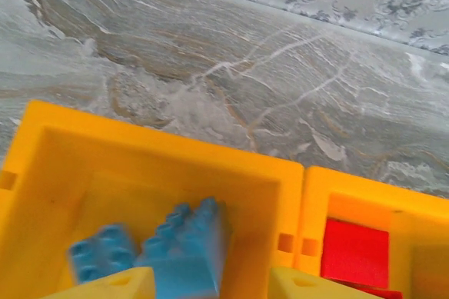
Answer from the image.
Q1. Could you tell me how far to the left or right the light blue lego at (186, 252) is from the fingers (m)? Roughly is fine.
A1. Left 0.01 m

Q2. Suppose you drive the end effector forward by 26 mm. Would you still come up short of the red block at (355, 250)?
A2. Yes

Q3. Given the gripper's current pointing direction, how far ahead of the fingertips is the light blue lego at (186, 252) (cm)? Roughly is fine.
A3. Roughly 3 cm

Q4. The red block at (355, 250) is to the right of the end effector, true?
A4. Yes

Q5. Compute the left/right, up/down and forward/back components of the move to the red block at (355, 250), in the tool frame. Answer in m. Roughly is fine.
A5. Right 0.08 m / down 0.04 m / forward 0.06 m

